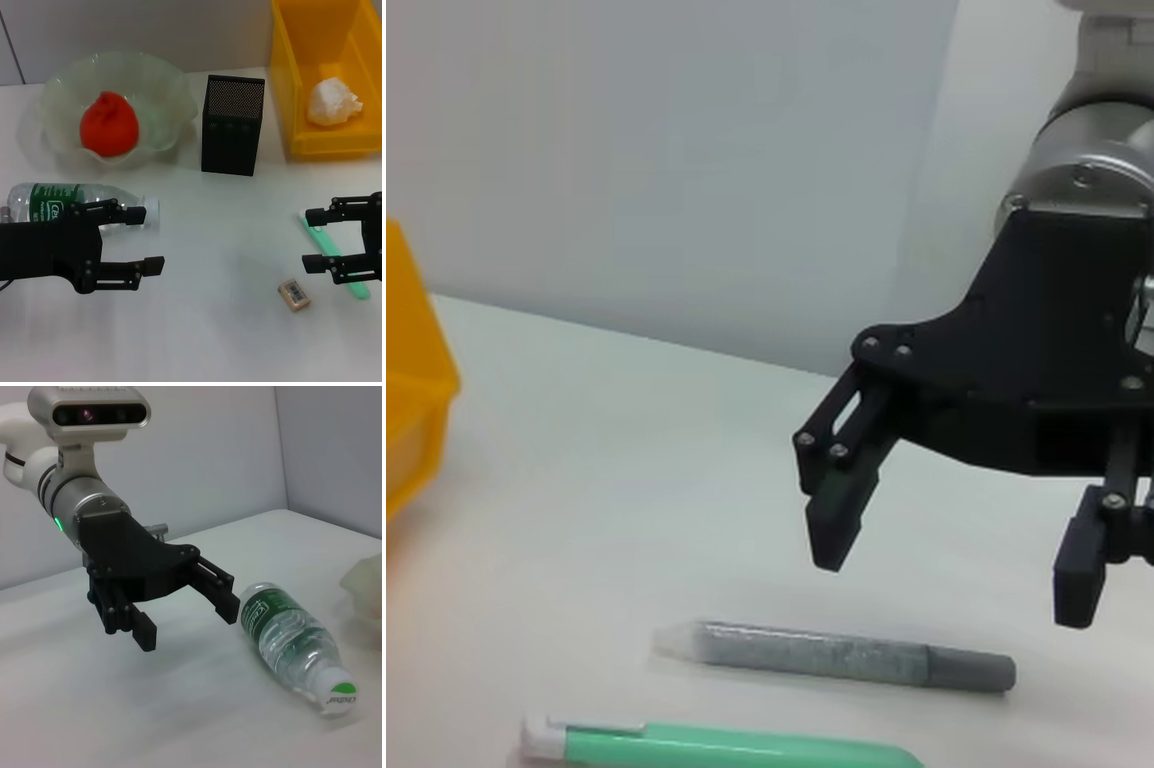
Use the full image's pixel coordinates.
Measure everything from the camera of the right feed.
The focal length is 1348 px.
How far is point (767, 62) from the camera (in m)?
0.798
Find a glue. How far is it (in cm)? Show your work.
Pixel: (837, 653)
Edges: (655, 638), (1015, 674)
Size in pixels = sqrt((1015 - 655)**2 + (674 - 638)**2) = 362 px
Physical size ~ 12.9 cm
Distance = focal length * physical size / size in pixels = 1348 * 12.9 / 362 = 48.0 cm
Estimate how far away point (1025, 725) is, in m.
0.476
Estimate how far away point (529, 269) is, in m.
0.852
